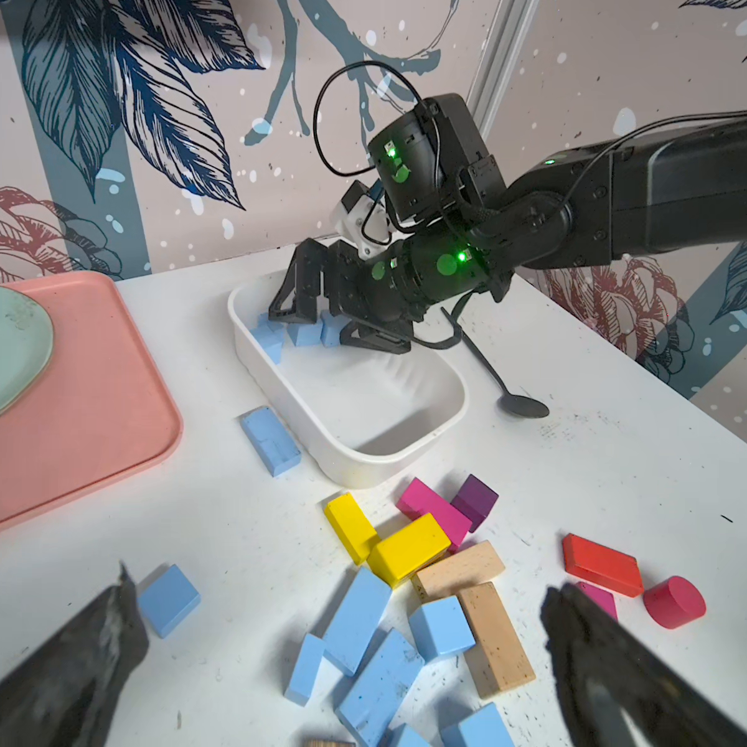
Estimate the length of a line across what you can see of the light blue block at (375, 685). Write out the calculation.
Real size ≈ 3.0 cm
Endpoints: (360, 676), (401, 703)
Size in the image = √((401 − 360)² + (703 − 676)²) = 49 px
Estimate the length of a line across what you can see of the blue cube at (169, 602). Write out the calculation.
Real size ≈ 3.0 cm
Endpoints: (152, 583), (183, 618)
Size in the image = √((183 − 152)² + (618 − 583)²) = 47 px
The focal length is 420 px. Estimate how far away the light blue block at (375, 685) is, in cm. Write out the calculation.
Distance = focal length × real size / size in the image = 420 × 3.0 / 49 = 25.7 cm
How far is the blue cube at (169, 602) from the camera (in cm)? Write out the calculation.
Distance = focal length × real size / size in the image = 420 × 3.0 / 47 = 26.8 cm
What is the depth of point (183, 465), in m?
0.363
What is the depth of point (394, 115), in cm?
65.8
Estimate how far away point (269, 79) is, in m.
0.514
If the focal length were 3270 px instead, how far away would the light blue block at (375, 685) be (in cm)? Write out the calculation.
Distance = focal length × real size / size in the image = 3270 × 3.0 / 49 = 200.2 cm
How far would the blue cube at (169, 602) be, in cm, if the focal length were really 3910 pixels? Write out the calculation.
Distance = focal length × real size / size in the image = 3910 × 3.0 / 47 = 249.6 cm
